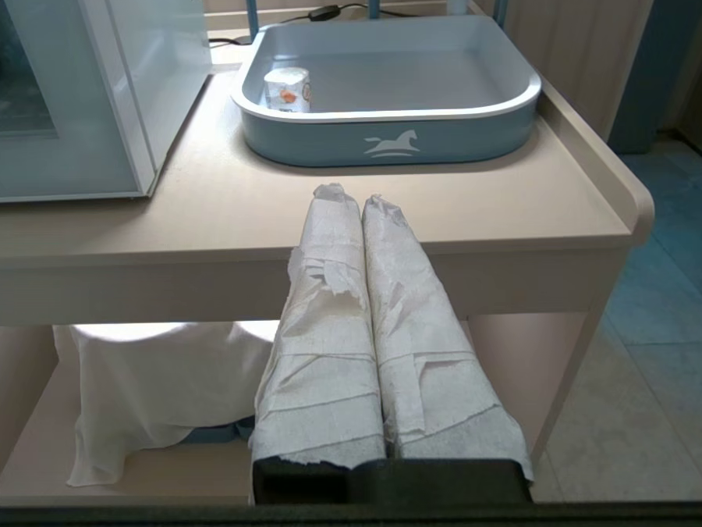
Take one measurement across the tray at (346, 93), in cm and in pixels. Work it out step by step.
Real size ≈ 33.1 cm
Endpoints: (233, 99), (540, 85)
Size in pixels = √((540 - 233)² + (99 - 85)²) = 307 px
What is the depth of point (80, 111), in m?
0.44
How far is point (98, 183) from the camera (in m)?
0.49
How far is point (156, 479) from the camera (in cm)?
80.5
